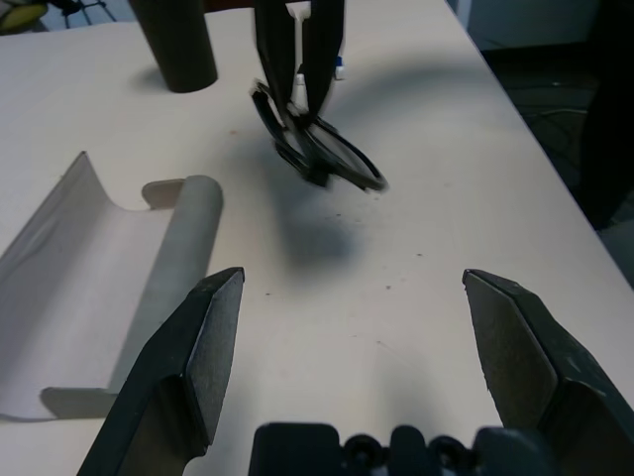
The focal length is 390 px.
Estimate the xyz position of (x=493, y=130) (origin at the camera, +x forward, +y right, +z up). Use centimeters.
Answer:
(29.6, 13.5, 8.3)

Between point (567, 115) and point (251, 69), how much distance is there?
1426 mm

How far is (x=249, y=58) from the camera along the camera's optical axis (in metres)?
0.47

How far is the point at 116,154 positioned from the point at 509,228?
32.4 cm

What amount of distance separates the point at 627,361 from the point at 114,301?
0.829 ft

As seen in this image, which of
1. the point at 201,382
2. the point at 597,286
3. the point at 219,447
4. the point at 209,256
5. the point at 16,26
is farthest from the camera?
the point at 16,26

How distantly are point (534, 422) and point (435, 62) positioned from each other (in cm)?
39.2

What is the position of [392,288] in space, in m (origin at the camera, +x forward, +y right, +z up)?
(0.206, 0.040, -0.026)

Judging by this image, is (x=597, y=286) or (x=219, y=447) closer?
(x=219, y=447)

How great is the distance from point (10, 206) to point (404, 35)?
44.0 cm

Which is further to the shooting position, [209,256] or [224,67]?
[224,67]

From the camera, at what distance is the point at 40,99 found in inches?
18.18

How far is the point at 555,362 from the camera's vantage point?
0.243 ft

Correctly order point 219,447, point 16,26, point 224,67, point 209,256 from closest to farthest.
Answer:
point 219,447 → point 209,256 → point 224,67 → point 16,26

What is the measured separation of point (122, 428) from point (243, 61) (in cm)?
47.5

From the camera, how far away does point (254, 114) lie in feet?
1.20

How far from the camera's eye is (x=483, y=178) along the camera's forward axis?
0.26 metres

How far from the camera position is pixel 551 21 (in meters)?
1.60

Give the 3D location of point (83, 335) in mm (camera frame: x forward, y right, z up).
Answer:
(203, -124, -51)

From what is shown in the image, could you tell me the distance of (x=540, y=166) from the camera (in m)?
0.26

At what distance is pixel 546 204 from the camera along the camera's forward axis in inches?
9.14

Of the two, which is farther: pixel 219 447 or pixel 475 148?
pixel 475 148

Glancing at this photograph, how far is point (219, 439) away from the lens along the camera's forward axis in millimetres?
163
